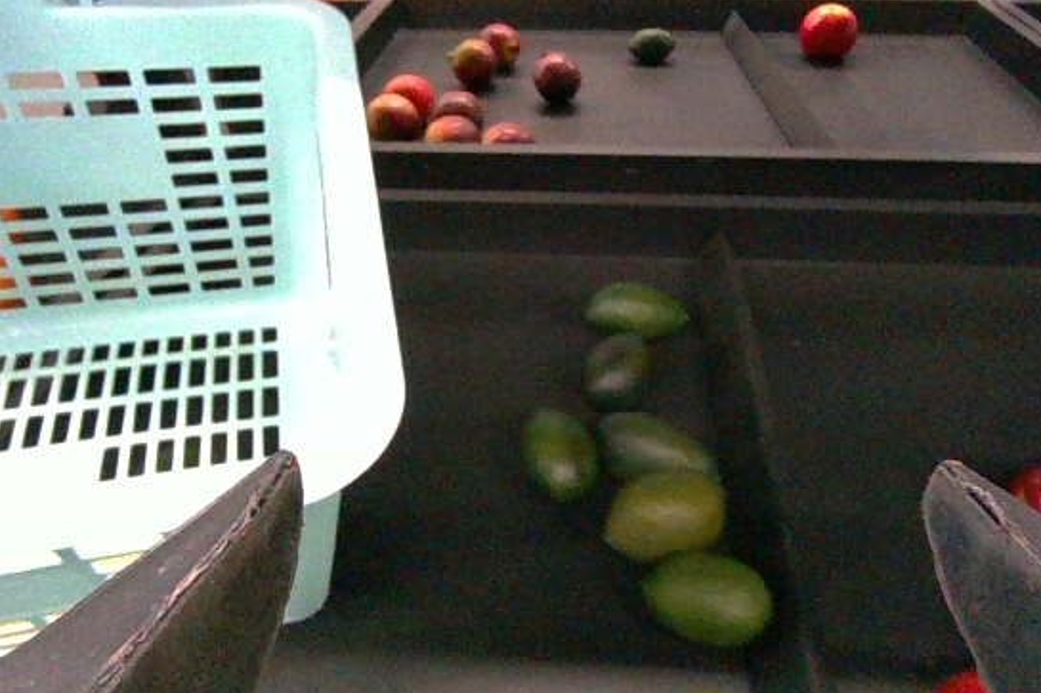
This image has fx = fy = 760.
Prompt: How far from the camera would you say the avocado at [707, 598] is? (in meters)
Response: About 0.468 m

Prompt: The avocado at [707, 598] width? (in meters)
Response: About 0.055 m

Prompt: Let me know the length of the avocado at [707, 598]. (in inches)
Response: About 3.1 in

